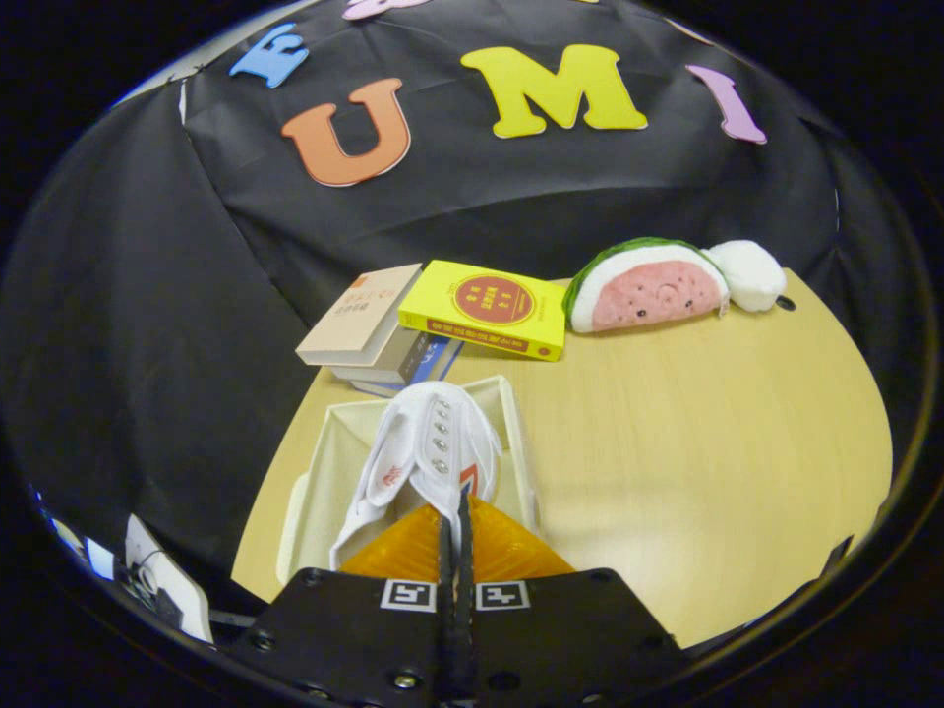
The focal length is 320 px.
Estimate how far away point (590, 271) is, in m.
0.451
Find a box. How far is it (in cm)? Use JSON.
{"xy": [324, 488], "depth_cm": 25.6}
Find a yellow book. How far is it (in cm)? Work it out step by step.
Position in the image: (494, 308)
Endpoints: (411, 289), (564, 325)
Size in the image = √((564 - 411)² + (325 - 289)²) = 157 px
True size ≈ 25.4 cm
Distance from the camera = focal length · true size / size in the image = 320 · 25.4 / 157 = 51.8 cm
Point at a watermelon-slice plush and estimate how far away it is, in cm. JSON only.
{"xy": [651, 281], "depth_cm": 40.6}
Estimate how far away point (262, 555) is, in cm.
31.6
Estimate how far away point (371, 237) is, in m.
0.720
